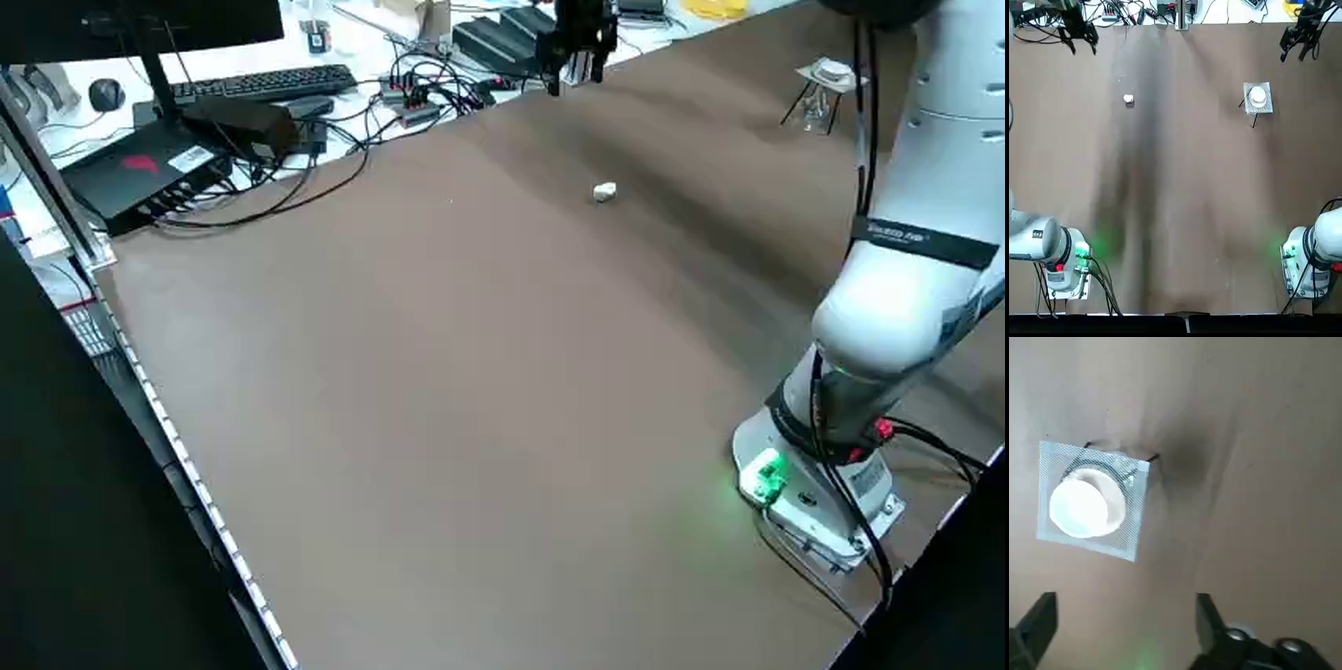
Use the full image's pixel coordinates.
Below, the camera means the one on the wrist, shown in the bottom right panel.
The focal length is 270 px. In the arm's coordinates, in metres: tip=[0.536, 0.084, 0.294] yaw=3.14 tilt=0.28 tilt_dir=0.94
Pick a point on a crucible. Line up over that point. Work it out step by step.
Crucible: at (1087, 507)
Spot straight below the gripper: (1167, 479)
Gap right in the picture ≈ -0.080 m
Gap up in the picture ≈ -0.001 m
Picture right, in the arm's axes = (cos(yaw), sin(yaw)) = (cos(3.14), sin(3.14)) = (-1.000, 0.002)
Picture up, in the arm's axes = (-sin(yaw), cos(yaw)) = (-0.002, -1.000)
Move = gap right × picture right + gap up × picture up = -0.080 × (-1.000, 0.002) + (-0.001) × (-0.002, -1.000) = (0.080, 0.001) m
New position = tip + move = (0.536, 0.084) + (0.080, 0.001) = (0.616, 0.085) m
Distance to move = √(0.080² + 0.001²) = 0.080 m
Lined up already (within 0.02 m)? 0.080 ≥ 0.02, so no
